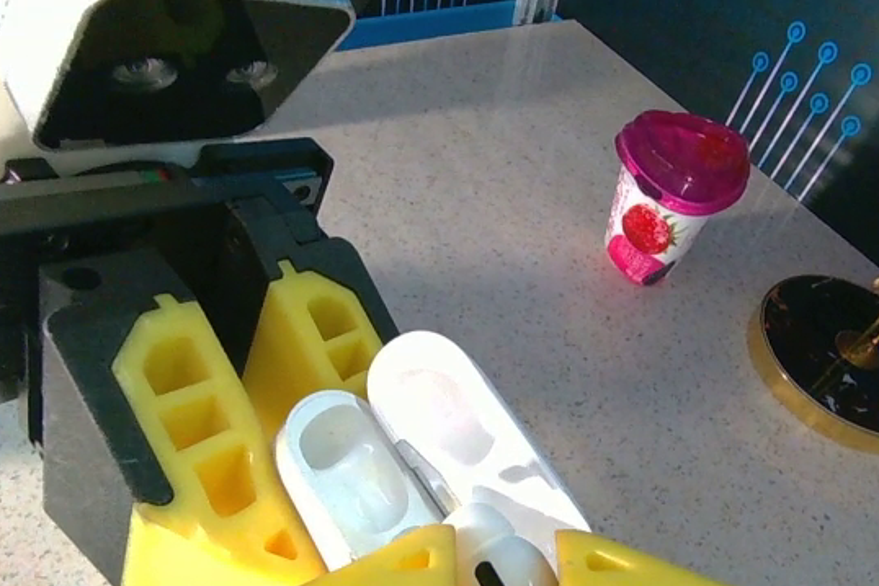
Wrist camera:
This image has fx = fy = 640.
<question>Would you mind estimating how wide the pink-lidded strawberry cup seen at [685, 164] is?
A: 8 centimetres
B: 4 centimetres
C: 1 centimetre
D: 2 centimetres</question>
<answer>A: 8 centimetres</answer>
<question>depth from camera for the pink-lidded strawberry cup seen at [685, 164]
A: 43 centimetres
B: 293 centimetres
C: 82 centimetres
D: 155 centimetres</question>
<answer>A: 43 centimetres</answer>
